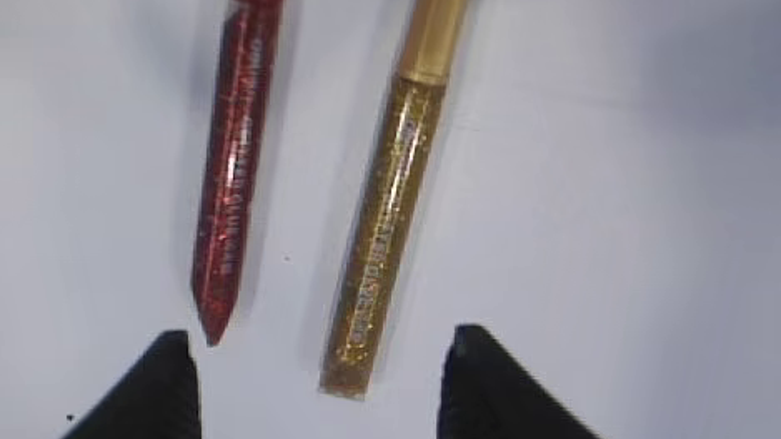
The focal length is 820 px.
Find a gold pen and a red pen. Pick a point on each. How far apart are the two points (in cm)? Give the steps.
Gold pen: at (398, 177), depth ≈ 21.1 cm
Red pen: at (238, 200), depth ≈ 22.0 cm
Difference in the image plane ≈ 4.3 cm
Depth difference = 22.0 − 21.1 = 0.9 cm
Total distance = √(difference in the image plane² + depth difference²) = √(4.3² + 0.9²) = 4.4 cm
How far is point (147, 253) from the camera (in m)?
0.240
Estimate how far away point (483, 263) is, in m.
0.230
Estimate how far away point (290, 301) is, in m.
0.241
